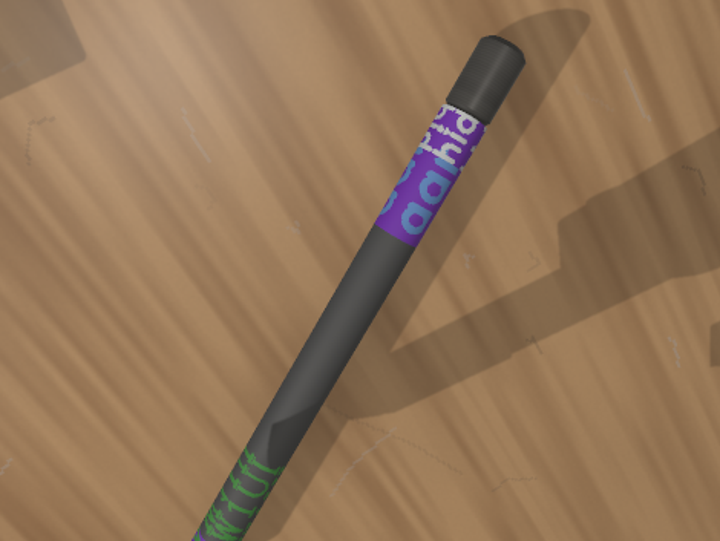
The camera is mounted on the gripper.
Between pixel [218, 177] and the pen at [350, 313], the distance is 3 cm.
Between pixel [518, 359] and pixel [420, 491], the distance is 4 cm.
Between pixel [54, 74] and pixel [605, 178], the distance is 10 cm.
